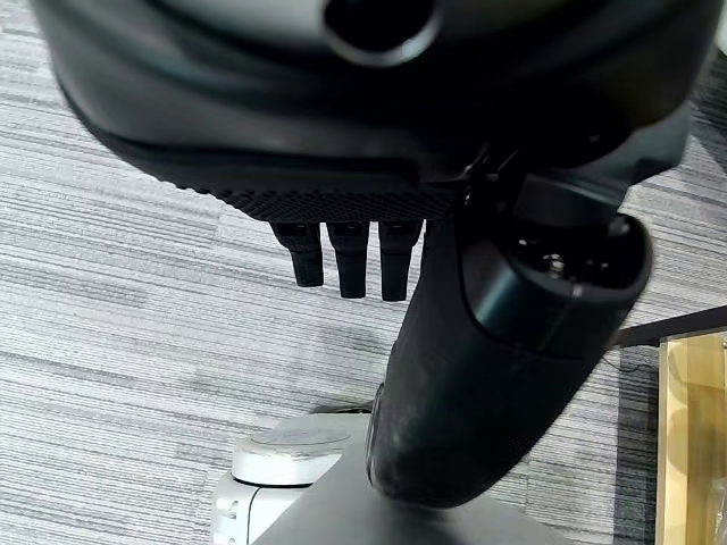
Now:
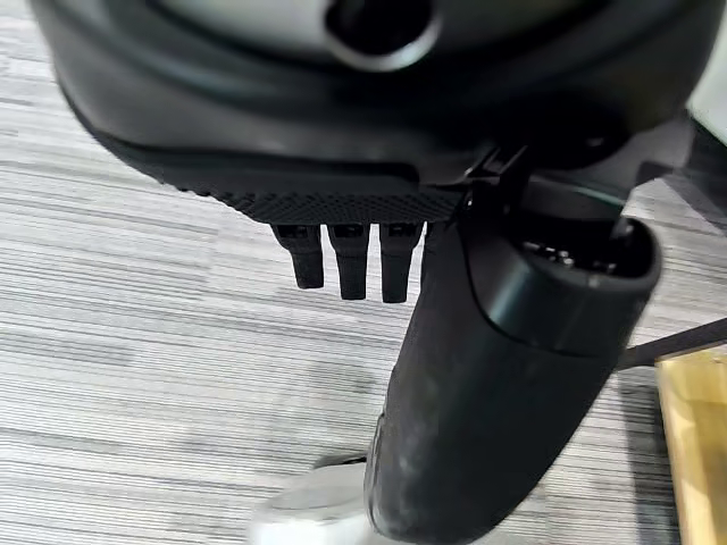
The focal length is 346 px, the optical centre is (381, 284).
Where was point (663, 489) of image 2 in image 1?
[647, 465]
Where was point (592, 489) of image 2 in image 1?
[575, 459]
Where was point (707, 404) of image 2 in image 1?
[705, 388]
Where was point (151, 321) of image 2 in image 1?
[163, 266]
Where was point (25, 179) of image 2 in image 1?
[43, 119]
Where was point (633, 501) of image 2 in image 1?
[613, 473]
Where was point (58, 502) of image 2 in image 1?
[76, 426]
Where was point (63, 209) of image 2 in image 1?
[79, 150]
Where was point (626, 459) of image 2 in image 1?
[614, 433]
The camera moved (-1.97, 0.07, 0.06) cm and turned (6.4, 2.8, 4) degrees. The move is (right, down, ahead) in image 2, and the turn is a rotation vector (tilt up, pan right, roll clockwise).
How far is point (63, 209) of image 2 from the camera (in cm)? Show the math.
In image 1: (79, 150)
Lens distortion: small
Corrected for the turn = (79, 150) rotated by (-6.4, -2.8, -4) degrees = (51, 210)
Parallax in x = 51 - 63 = -12 px
Pixels from centre = 51 - 381 = -330 px
Depth = (focal length * move right - pixels from centre * move ahead) / parallax = (346 * (-1.97) - (-330) * 0.06) / (-12) = (-681.62 - (-19.8)) / (-12) = -661.82 / (-12) = 55.2 cm
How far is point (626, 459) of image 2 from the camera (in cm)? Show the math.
In image 1: (614, 433)
Lens distortion: small
Corrected for the turn = (614, 433) rotated by (-6.4, -2.8, -4) degrees = (613, 459)
Parallax in x = 613 - 626 = -13 px
Pixels from centre = 613 - 381 = 232 px
Depth = (focal length * move right - pixels from centre * move ahead) / parallax = (346 * (-1.97) - 232 * 0.06) / (-13) = (-681.62 - 13.92) / (-13) = -695.54 / (-13) = 53.5 cm
